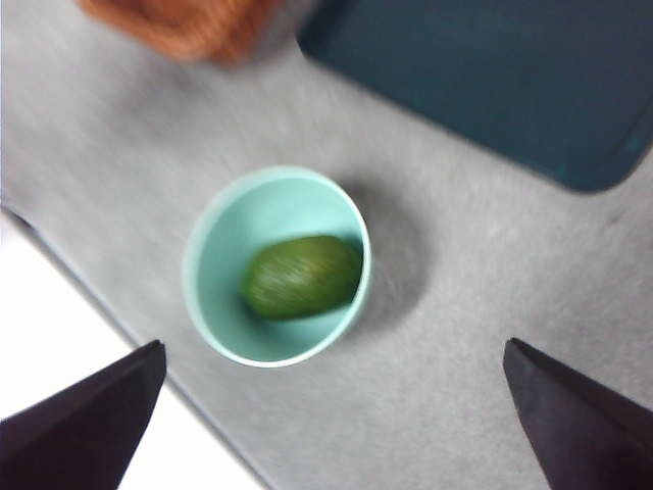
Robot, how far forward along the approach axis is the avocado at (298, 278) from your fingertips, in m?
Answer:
0.145
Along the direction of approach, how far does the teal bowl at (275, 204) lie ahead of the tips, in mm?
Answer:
192
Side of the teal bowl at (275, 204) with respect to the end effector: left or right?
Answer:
left
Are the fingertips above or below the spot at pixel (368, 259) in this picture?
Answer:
Below.
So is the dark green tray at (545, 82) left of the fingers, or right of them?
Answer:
right
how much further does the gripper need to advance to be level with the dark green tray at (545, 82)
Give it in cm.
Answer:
21.0
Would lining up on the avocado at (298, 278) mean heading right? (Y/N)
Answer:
N.
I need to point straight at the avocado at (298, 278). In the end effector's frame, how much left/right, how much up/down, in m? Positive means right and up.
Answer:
[-0.022, -0.046]
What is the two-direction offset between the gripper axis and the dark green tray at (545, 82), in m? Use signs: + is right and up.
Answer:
[0.135, 0.061]
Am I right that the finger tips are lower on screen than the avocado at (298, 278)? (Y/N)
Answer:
Y.
